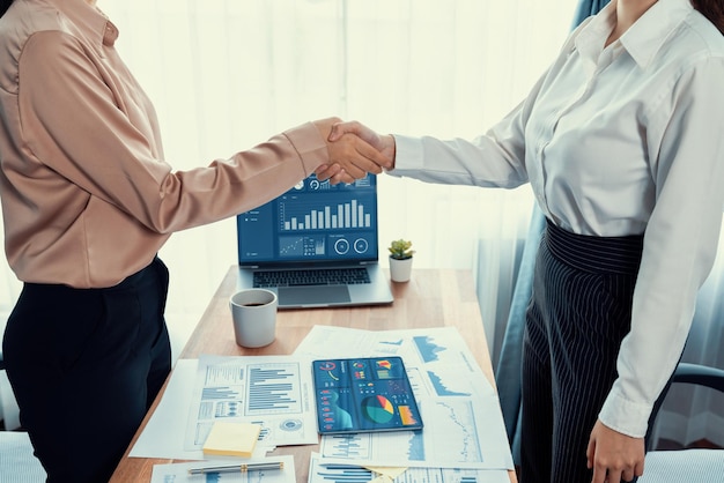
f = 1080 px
more distant of the yellow sticky note seen at (231, 439) / the laptop ... the laptop
more distant of the point at (147, 217) / the laptop keyboard ... the laptop keyboard
more distant of the point at (198, 108) / the tablet ... the point at (198, 108)
the white coffee cup depth (from camera) ... 2.02 m
point-to-point distance the yellow sticky note seen at (231, 439)–the tablet seen at (364, 395) ... 0.25 m
point-to-point distance the laptop seen at (315, 246)–the white coffee cup seen at (253, 317) ... 0.42 m
the laptop keyboard seen at (311, 277) to the point at (198, 108) straight line ... 0.73 m
the point at (516, 157) depth (from camera) ... 2.18 m
